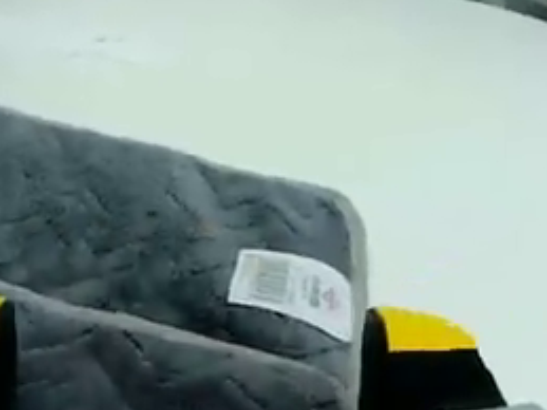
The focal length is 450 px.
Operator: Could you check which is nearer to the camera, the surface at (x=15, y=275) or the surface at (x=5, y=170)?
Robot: the surface at (x=15, y=275)
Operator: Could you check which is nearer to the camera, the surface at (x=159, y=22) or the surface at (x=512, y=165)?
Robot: the surface at (x=512, y=165)
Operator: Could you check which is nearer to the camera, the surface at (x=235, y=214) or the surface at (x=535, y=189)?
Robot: the surface at (x=235, y=214)
